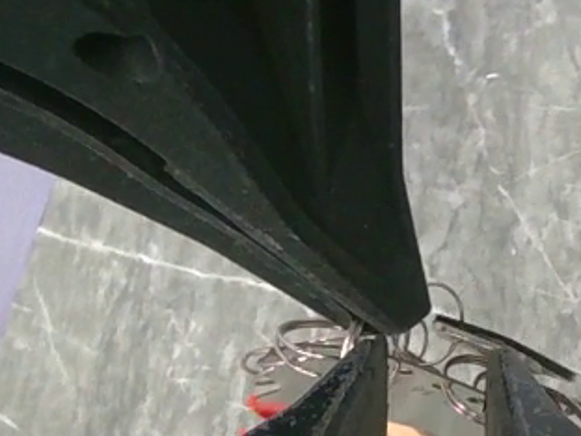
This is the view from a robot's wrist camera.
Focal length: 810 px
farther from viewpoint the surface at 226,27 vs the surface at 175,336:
The surface at 175,336
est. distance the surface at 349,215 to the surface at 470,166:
367 millimetres
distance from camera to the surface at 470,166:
488 millimetres
